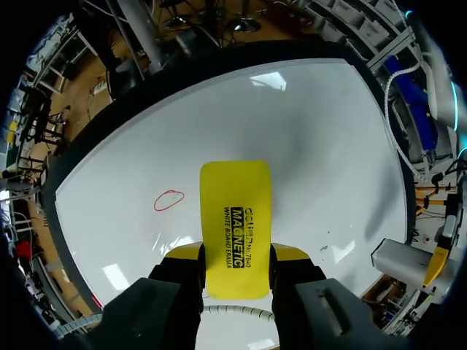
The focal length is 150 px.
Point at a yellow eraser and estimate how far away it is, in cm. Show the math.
Pixel: (236, 189)
Opposite edges: (202, 230), (270, 230)
Size in pixels = 270 - 202 = 68 px
Physical size ≈ 4.3 cm
Depth = focal length * physical size / size in pixels = 150 * 4.3 / 68 = 9.5 cm
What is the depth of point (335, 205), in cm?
21.1
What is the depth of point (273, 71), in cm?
21.9
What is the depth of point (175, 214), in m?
0.200
